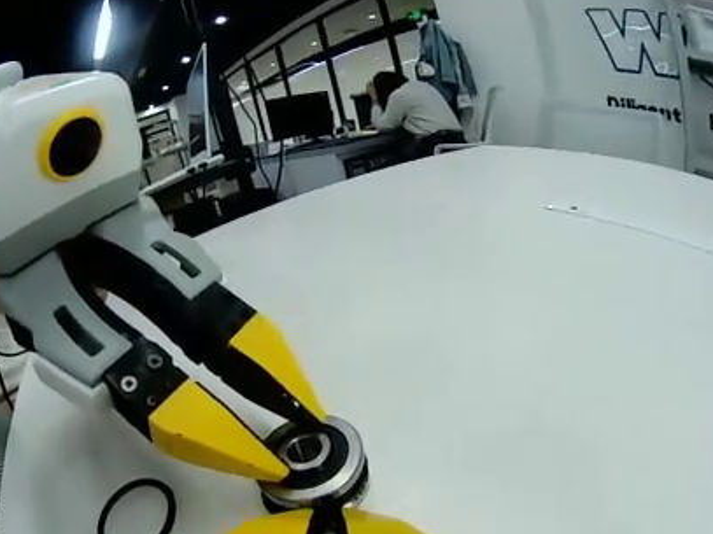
The camera is separated from the wheel at [316, 456] by 118 millimeters.
Pixel [635, 373] lies at roughly 142 millimeters from the camera.
The camera is separated from pixel [317, 147] by 2082 millimeters.
In camera coordinates, pixel [303, 32] has a depth of 3748 millimeters.
